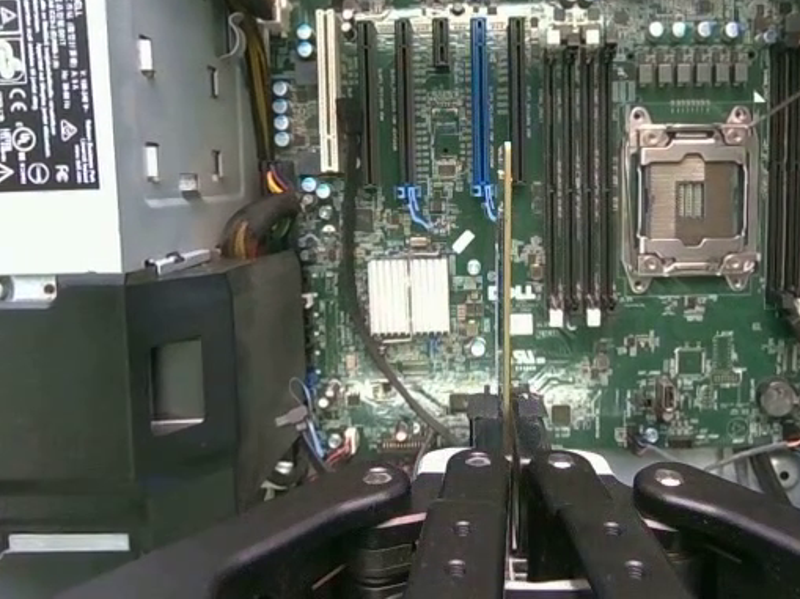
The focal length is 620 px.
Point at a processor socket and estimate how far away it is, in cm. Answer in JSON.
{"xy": [690, 175], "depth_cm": 34.2}
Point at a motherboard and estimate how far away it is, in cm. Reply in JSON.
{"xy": [610, 84], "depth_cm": 33.9}
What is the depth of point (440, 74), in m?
0.341
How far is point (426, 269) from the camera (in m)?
0.343
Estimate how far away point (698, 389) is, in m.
0.354
